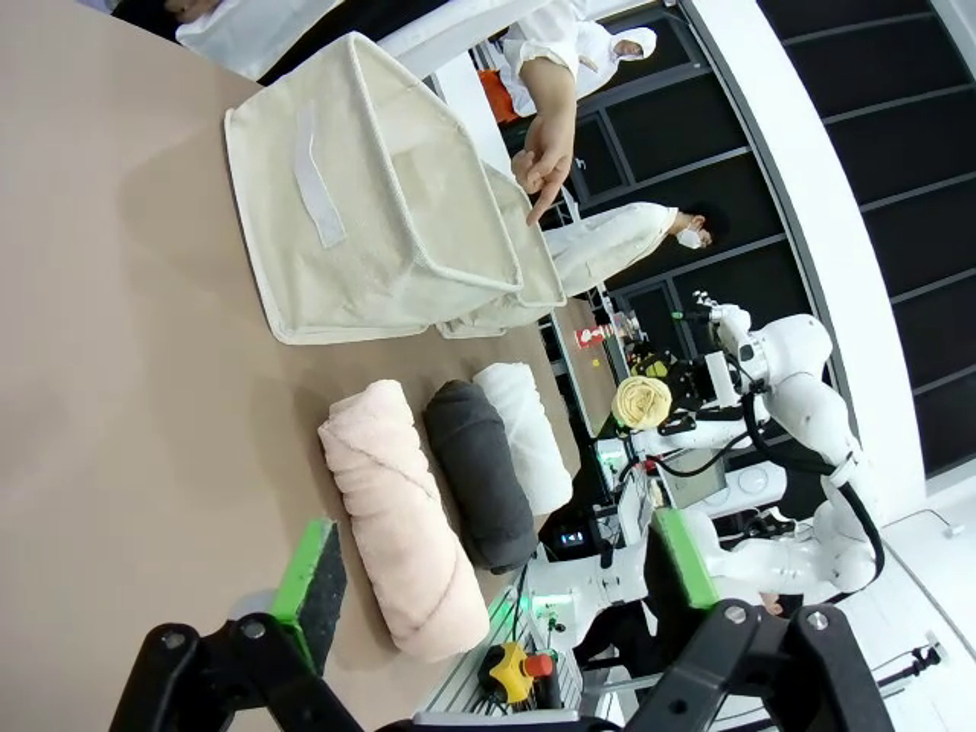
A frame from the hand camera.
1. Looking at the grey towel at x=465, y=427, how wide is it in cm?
6.7
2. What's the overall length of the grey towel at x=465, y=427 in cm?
20.5
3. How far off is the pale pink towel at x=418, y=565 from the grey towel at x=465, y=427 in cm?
19.4
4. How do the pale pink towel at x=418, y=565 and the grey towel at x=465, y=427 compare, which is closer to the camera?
pale pink towel
